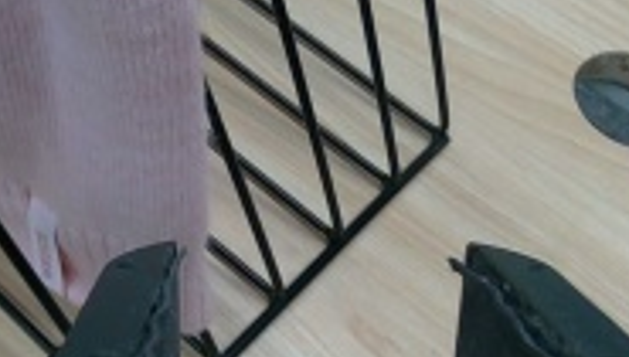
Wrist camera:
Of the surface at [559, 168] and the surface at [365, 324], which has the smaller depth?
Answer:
the surface at [365, 324]
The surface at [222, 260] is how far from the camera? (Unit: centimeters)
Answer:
25.0 centimetres
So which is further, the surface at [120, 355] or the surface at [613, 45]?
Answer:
the surface at [613, 45]
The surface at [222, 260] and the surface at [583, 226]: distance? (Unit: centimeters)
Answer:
13.3 centimetres
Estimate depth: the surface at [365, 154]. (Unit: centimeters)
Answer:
28.1 centimetres
